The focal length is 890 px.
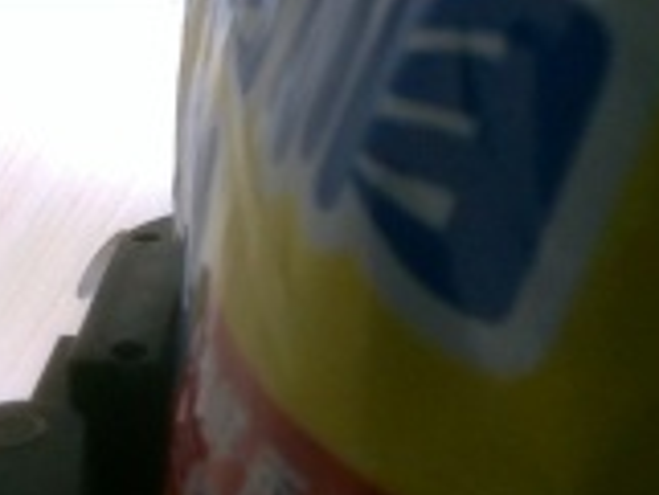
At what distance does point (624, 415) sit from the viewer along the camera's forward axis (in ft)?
0.164

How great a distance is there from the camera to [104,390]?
0.287 ft

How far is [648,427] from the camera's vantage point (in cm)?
5.0

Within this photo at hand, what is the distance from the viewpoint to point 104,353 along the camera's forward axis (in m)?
0.089

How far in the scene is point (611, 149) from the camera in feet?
0.159

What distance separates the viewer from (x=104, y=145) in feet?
1.109

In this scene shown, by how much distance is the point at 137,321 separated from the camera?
97mm

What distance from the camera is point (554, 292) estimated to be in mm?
51

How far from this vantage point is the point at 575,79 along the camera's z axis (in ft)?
0.161
